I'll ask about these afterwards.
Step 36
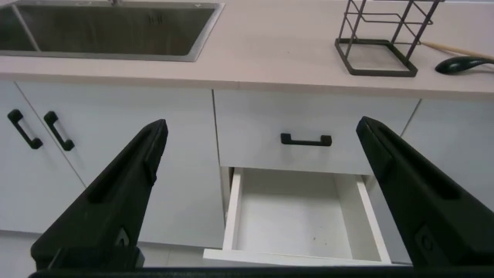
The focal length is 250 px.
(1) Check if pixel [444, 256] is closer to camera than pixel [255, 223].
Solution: Yep.
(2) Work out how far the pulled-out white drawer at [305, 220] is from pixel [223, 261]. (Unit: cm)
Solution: 30.6 cm.
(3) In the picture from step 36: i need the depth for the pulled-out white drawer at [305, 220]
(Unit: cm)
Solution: 67.3 cm.
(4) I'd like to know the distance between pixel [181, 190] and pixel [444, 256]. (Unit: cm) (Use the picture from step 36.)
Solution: 62.5 cm.
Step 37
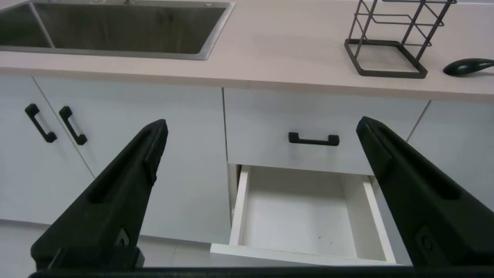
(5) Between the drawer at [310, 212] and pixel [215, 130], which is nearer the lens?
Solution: Pixel [215, 130].
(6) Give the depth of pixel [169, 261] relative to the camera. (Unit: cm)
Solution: 90.8 cm.
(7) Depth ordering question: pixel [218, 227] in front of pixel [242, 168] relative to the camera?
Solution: Nope.
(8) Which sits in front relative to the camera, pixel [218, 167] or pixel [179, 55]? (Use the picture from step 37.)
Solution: Pixel [179, 55].
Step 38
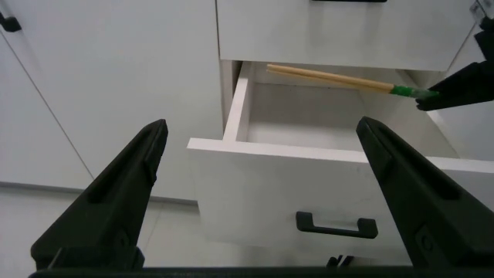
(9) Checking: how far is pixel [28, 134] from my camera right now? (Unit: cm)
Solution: 57.8 cm.
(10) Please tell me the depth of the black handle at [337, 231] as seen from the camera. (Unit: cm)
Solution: 31.9 cm.
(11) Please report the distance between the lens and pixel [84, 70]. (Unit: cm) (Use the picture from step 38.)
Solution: 45.5 cm.
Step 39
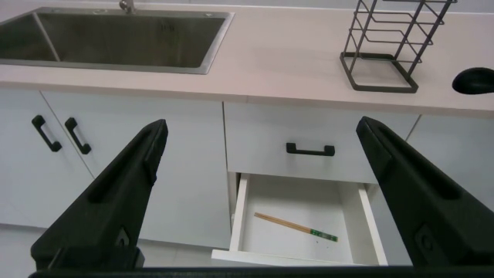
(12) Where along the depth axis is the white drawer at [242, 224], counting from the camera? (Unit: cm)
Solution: 57.0 cm.
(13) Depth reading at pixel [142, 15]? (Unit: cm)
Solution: 80.3 cm.
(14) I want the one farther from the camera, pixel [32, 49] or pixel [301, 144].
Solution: Pixel [32, 49].
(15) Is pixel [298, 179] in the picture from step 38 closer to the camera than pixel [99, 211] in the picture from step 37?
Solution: Nope.
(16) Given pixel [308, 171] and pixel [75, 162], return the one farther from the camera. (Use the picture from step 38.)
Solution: Pixel [75, 162].
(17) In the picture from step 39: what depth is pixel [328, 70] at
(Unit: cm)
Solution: 52.7 cm.
